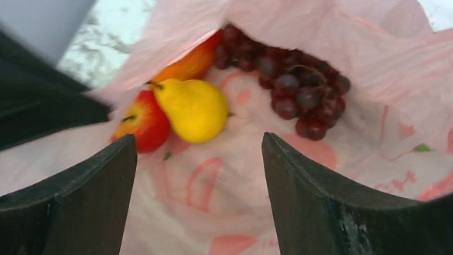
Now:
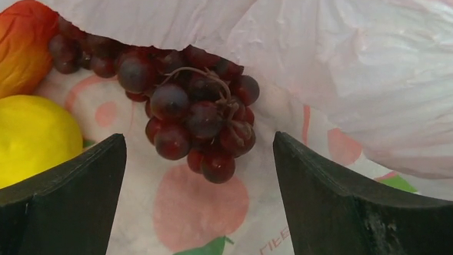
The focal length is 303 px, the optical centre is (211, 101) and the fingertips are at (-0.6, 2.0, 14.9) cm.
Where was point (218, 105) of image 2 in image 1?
[317, 89]
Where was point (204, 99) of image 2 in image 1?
[309, 85]
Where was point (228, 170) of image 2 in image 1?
[320, 132]
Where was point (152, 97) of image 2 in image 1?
[276, 82]
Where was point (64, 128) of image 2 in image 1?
[220, 101]
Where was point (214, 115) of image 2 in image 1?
[313, 93]
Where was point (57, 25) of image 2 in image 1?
[222, 38]
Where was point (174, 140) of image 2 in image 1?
[288, 106]
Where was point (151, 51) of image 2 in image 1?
[279, 55]
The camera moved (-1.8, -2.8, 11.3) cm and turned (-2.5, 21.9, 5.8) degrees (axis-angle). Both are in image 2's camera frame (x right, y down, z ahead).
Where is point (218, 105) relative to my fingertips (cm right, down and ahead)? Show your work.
Same point in image 1: (317, 89)
Lens distortion: small
Corrected for the turn = (317, 89) rotated by (2.5, -21.9, -5.8) degrees = (195, 72)
Shift in y = 72 - 105 = -33 px
Pixels from centre = 72 - 101 = -29 px
Depth = (focal length * move down - pixels from centre * move ahead) / shift = (303 * (-2.8) - (-29) * 11.3) / (-33) = (-848.4 - (-327.7)) / (-33) = -520.7 / (-33) = 15.8 cm
Right of the camera = (x - centre x) * depth / focal length = (218 - 211) * 15.8 / 303 = 0.4 cm
Down from the camera = (y - centre y) * depth / focal length = (105 - 101) * 15.8 / 303 = 0.2 cm
From the fingertips = (right, down, depth) - fingertips = (0.4, 0.2, 15.8) - (-0.6, 2.0, 14.9) = (1.0, -1.8, 0.9) cm
Between the fingers? no
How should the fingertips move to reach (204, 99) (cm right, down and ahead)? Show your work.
Same point in image 1: (309, 85)
Lens distortion: small
Corrected for the turn = (309, 85) rotated by (2.5, -21.9, -5.8) degrees = (188, 69)
Shift in y = 69 - 99 = -30 px
Pixels from centre = 69 - 101 = -32 px
Depth = (focal length * move down - pixels from centre * move ahead) / shift = (303 * (-2.8) - (-32) * 11.3) / (-30) = (-848.4 - (-361.6)) / (-30) = -486.8 / (-30) = 16.2 cm
Right of the camera = (x - centre x) * depth / focal length = (204 - 211) * 16.2 / 303 = -0.4 cm
Down from the camera = (y - centre y) * depth / focal length = (99 - 101) * 16.2 / 303 = -0.1 cm
From the fingertips = (right, down, depth) - fingertips = (-0.4, -0.1, 16.2) - (-0.6, 2.0, 14.9) = (0.2, -2.1, 1.3) cm
Between the fingers? no
